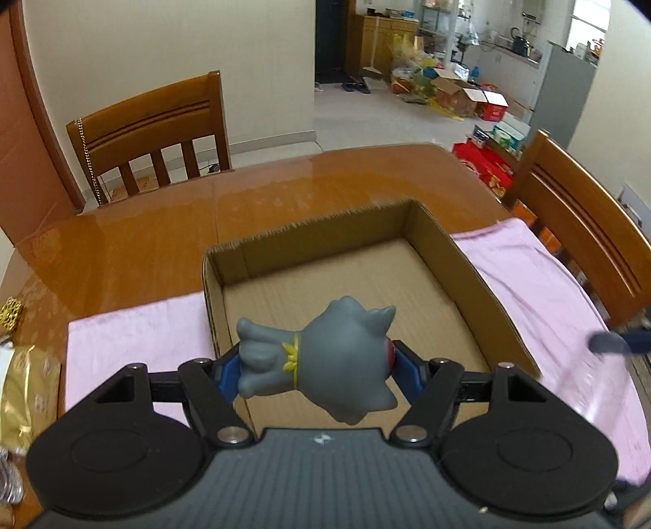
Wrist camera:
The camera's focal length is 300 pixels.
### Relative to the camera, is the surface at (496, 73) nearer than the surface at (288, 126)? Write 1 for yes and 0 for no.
0

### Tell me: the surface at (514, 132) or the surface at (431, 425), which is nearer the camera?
The surface at (431, 425)

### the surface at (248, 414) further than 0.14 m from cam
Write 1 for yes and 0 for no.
1

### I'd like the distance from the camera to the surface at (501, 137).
1.42 m

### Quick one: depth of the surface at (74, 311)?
0.31 m

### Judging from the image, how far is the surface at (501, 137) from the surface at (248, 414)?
1.87 m

